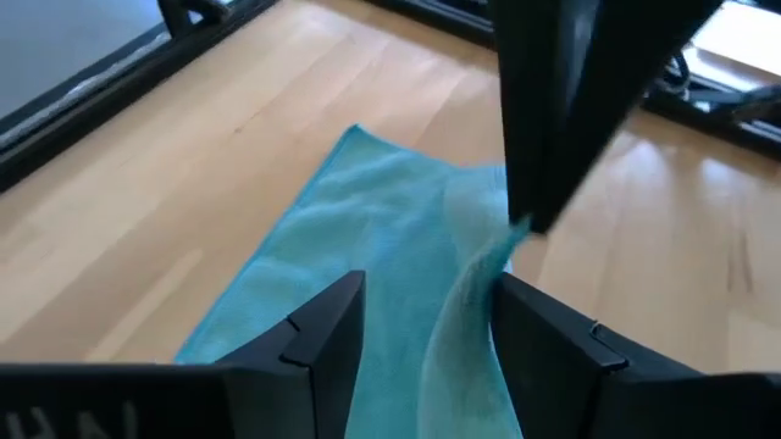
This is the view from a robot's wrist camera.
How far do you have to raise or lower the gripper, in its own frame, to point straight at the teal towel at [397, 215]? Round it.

2 in down.

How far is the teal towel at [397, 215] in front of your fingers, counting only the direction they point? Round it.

8 in forward.

